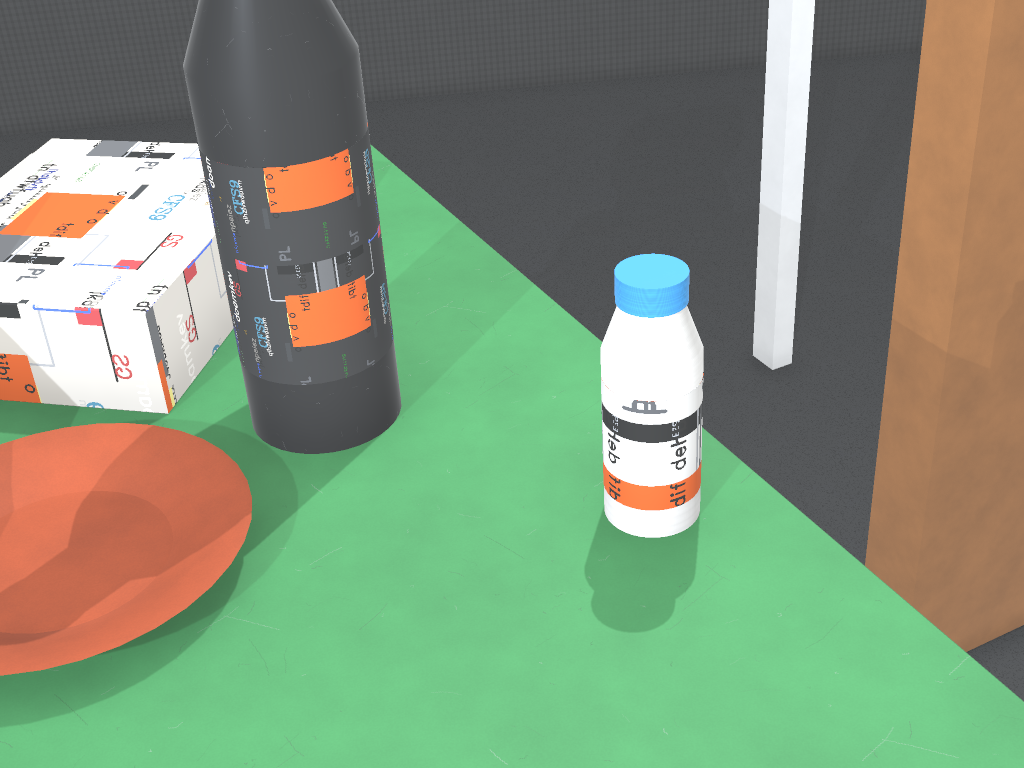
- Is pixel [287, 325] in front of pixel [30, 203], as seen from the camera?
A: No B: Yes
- B
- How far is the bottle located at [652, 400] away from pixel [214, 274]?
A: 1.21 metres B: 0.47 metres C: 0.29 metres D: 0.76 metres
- C
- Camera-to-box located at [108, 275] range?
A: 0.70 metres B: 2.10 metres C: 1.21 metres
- A
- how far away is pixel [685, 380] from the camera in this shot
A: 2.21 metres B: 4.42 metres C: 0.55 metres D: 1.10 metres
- C
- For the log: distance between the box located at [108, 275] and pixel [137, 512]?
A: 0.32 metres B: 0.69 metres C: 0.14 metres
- C
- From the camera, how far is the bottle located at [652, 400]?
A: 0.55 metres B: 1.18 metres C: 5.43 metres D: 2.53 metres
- A
